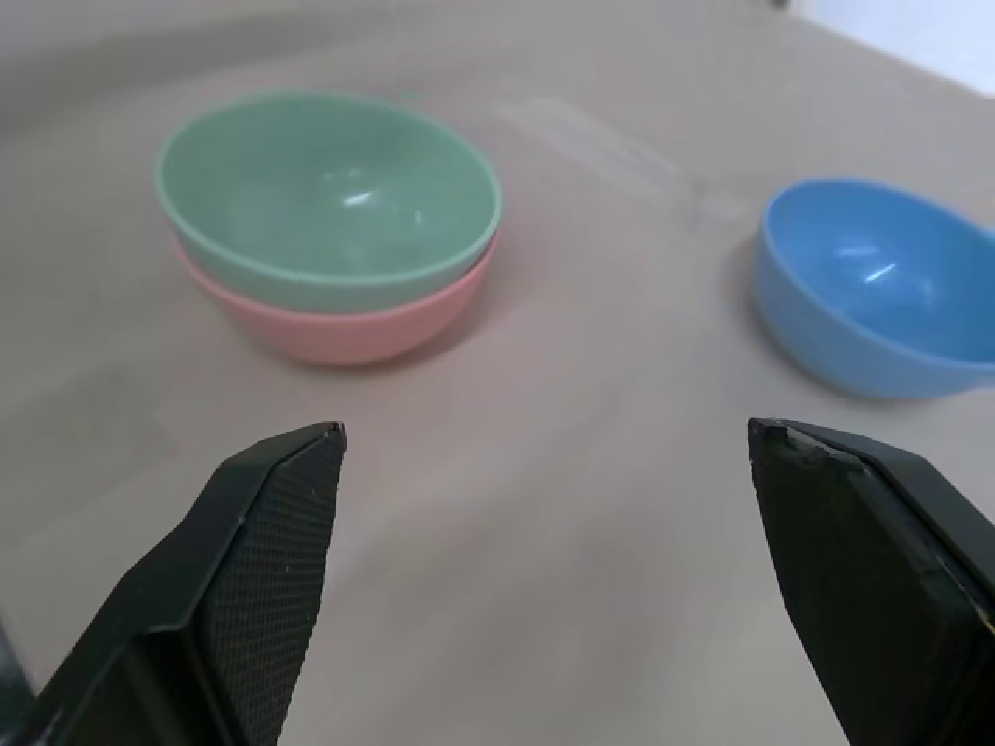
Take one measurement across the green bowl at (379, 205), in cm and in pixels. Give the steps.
Real size ≈ 13.0 cm
Endpoints: (161, 196), (500, 211)
Size in the image = √((500 - 161)² + (211 - 196)²) = 339 px
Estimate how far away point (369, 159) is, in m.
0.300
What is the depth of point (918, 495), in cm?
6.7
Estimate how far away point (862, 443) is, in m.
0.079
